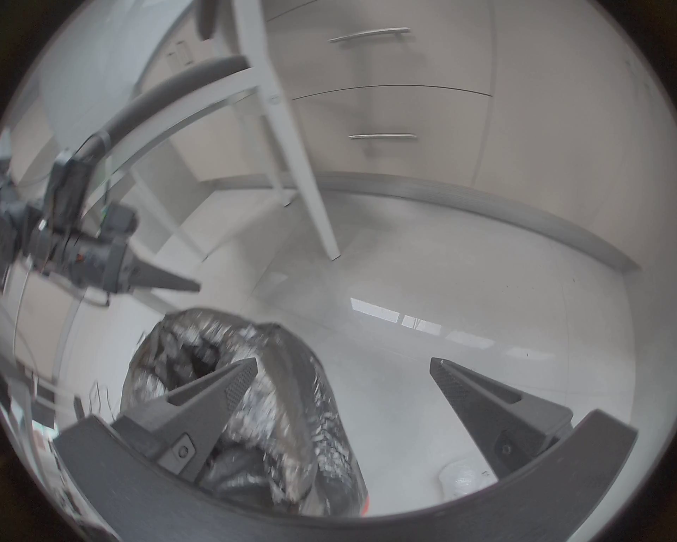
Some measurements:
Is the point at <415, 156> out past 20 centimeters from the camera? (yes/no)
Yes
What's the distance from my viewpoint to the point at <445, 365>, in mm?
About 79 millimeters
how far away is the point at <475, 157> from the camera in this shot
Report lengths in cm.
About 31.0 centimeters
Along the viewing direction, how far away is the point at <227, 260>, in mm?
About 548 millimeters
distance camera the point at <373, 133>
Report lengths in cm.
About 37.5 centimeters
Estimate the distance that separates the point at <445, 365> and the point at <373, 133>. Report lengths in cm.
About 48.3 centimeters
